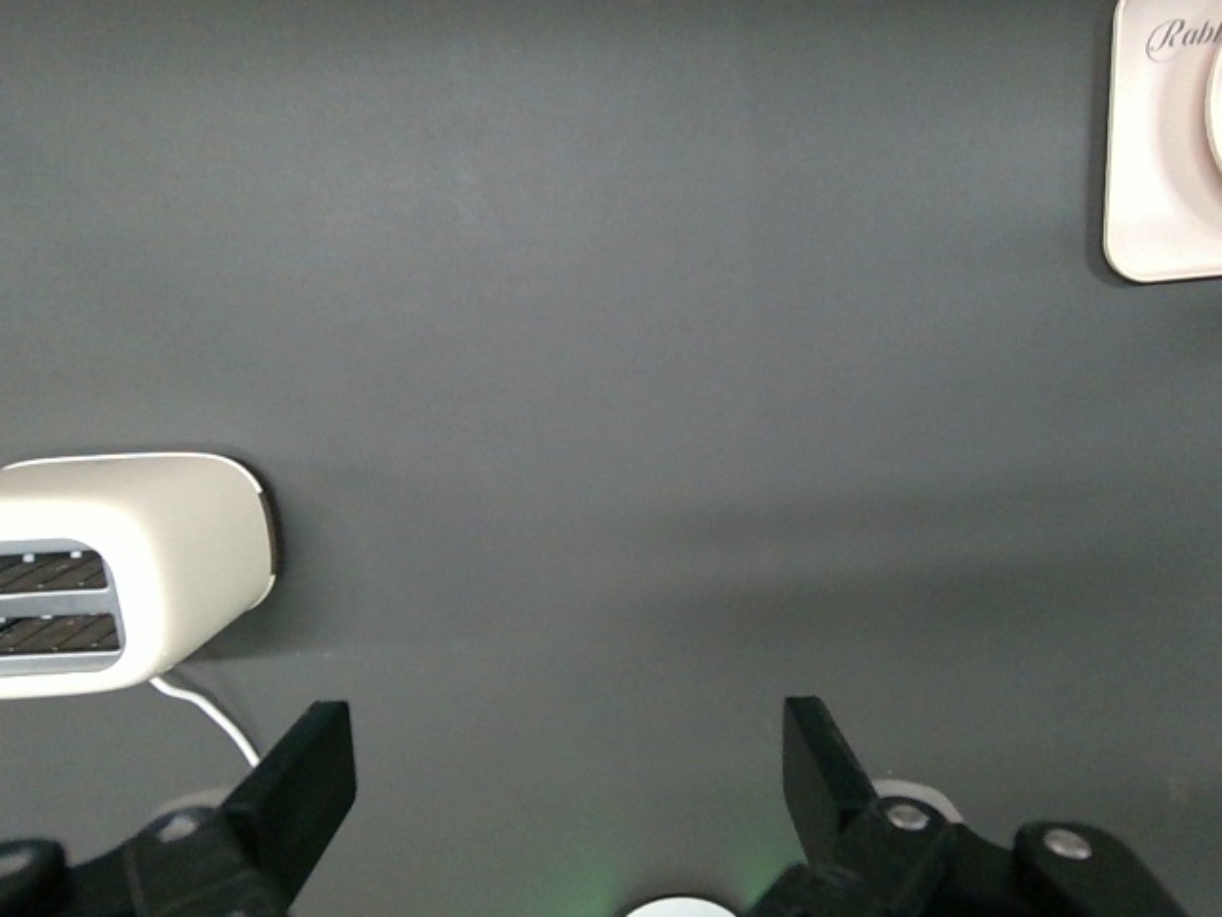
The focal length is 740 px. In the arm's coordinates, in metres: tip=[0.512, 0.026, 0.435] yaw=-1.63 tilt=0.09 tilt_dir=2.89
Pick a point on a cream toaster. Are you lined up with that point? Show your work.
Cream toaster: pixel (134, 562)
Spot straight below the gripper: (613, 449)
Gap right in the picture ≈ -0.292 m
Gap up in the picture ≈ -0.040 m
Picture right, in the arm's axes = (cos(yaw), sin(yaw)) = (cos(-1.63), sin(-1.63)) = (-0.059, -0.998)
Picture up, in the arm's axes = (-sin(yaw), cos(yaw)) = (0.998, -0.059)
Move = gap right × picture right + gap up × picture up = -0.292 × (-0.059, -0.998) + (-0.040) × (0.998, -0.059) = (-0.023, 0.294) m
Goal = tip + move = (0.512, 0.026) + (-0.023, 0.294) = (0.489, 0.320) m
Length of the move = √((-0.023)² + 0.294²) = 0.295 m
Lined up (within 0.02 m)? 0.295 ≥ 0.02, so no
